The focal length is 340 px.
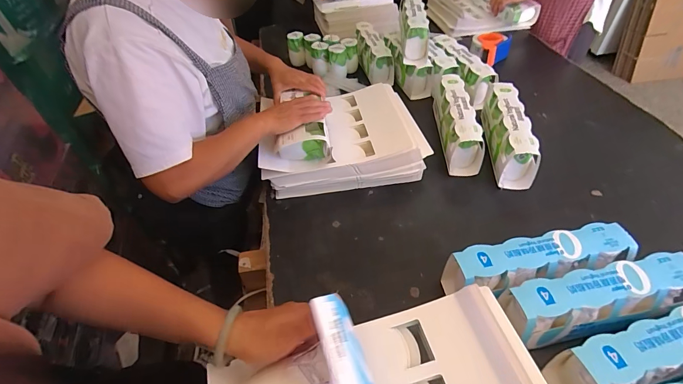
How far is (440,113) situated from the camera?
834 millimetres

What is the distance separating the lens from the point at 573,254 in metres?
0.498

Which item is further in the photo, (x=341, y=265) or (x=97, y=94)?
(x=341, y=265)

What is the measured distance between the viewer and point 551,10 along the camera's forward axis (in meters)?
1.162

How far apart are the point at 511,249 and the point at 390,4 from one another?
1.007m

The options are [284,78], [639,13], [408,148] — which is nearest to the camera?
[408,148]

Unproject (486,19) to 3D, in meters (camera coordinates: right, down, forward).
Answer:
(0.499, -0.596, 1.181)

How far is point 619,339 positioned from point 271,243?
0.531m

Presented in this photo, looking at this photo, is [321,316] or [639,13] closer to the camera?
[321,316]

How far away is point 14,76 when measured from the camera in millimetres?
1059

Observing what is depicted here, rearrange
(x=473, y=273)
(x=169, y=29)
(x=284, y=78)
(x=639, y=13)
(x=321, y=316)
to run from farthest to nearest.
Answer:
(x=639, y=13) > (x=284, y=78) > (x=169, y=29) > (x=473, y=273) > (x=321, y=316)

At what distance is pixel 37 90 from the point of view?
1.102 metres

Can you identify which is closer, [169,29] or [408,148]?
[169,29]

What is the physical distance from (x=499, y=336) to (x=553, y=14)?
4.043ft

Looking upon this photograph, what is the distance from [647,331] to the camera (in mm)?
418

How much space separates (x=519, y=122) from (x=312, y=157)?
0.438m

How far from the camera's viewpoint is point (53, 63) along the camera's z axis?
1.076 metres

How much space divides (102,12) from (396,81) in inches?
28.90

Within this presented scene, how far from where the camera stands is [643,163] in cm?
74.3

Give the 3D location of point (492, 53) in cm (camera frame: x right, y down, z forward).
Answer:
(45.8, -42.2, 104.0)

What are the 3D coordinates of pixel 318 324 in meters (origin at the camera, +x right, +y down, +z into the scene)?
(-0.021, 0.121, 0.312)

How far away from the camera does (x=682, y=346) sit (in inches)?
15.92

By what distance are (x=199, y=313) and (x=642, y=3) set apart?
290.4 cm
